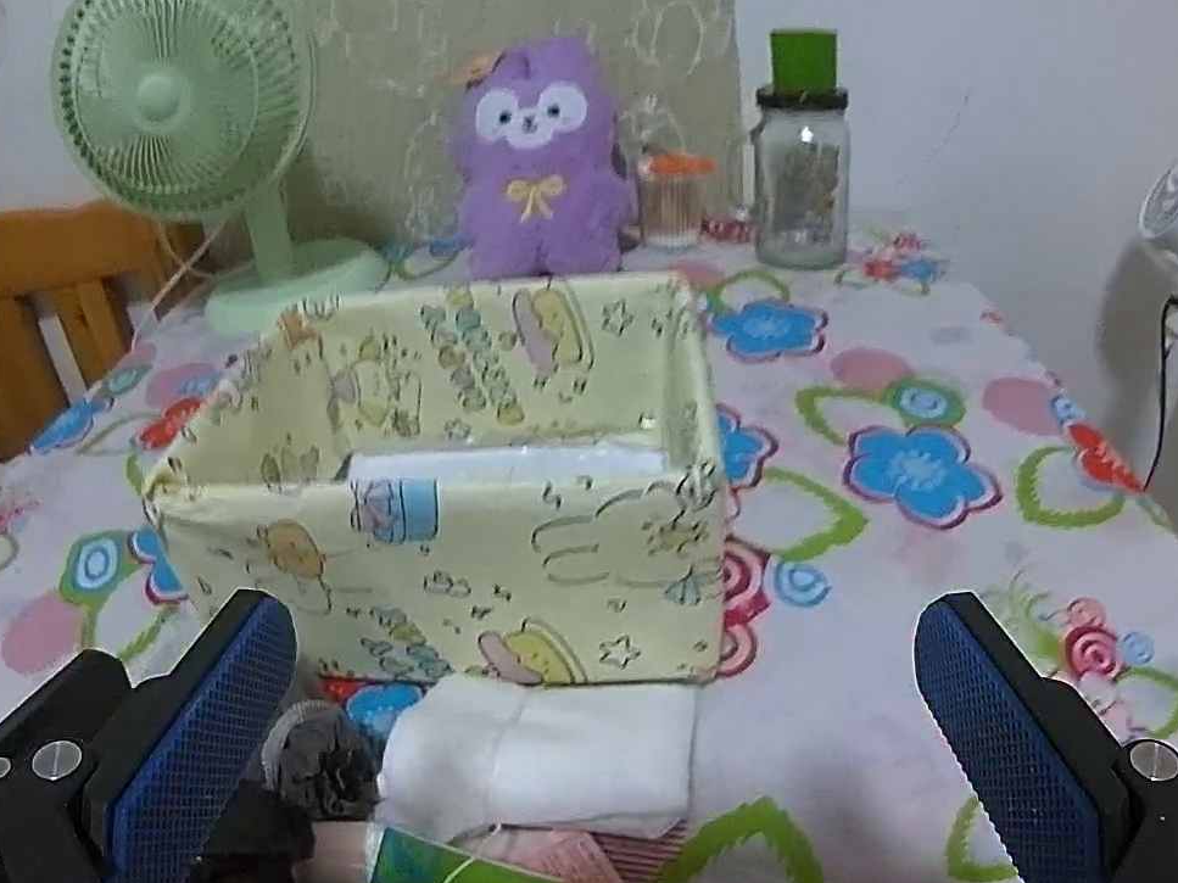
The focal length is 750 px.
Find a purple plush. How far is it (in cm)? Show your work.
Position in the image: (540, 161)
Opposite edges: (459, 162), (619, 152)
Span in the image = √((619 - 459)² + (162 - 152)²) = 160 px
Physical span ≈ 12.9 cm
Depth = focal length · physical span / span in the image = 750 · 12.9 / 160 = 60.5 cm
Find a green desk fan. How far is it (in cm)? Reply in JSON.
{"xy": [190, 124], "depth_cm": 43.9}
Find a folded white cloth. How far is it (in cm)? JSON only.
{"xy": [550, 752], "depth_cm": 19.9}
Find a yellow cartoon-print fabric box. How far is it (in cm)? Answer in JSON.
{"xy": [452, 490], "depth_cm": 21.2}
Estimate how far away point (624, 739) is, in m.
0.21
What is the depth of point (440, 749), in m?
0.19
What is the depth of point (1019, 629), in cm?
25.6
